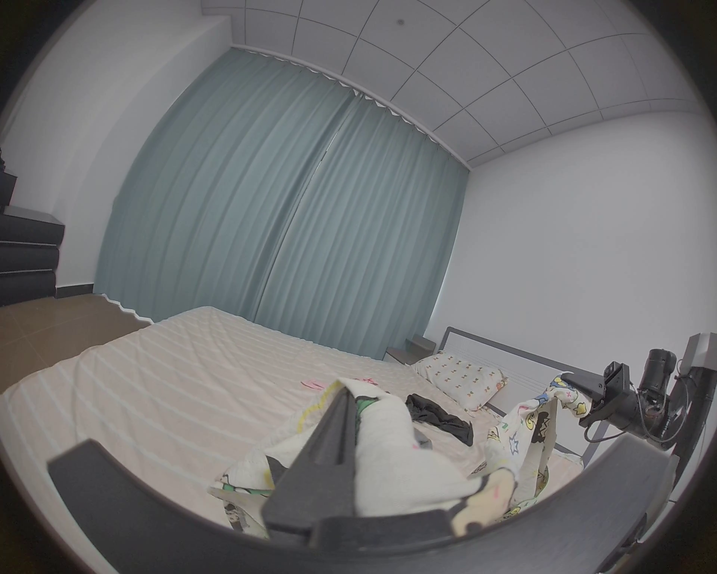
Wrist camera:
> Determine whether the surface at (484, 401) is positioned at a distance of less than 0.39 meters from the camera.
Nope.
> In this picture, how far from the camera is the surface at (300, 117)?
Around 1.38 meters.
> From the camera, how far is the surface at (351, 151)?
Around 1.58 meters.
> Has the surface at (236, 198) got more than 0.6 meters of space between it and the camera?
Yep.
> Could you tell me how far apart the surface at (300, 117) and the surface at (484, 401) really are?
Around 2.64 meters.
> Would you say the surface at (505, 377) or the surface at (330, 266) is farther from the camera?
The surface at (330, 266).
